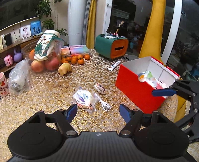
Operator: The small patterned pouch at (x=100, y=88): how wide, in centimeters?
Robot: Around 3.1 centimeters, I'd say.
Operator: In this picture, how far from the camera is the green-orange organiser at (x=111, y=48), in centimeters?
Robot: Approximately 50.3 centimeters.
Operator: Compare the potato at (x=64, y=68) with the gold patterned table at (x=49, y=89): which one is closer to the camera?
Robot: The gold patterned table sits closer.
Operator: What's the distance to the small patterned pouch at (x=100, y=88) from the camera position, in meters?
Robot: Roughly 0.341 meters from the viewpoint.
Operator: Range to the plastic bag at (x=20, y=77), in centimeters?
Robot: Roughly 29.8 centimeters.
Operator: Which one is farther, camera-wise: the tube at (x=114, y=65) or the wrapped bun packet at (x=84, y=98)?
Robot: It would be the tube.
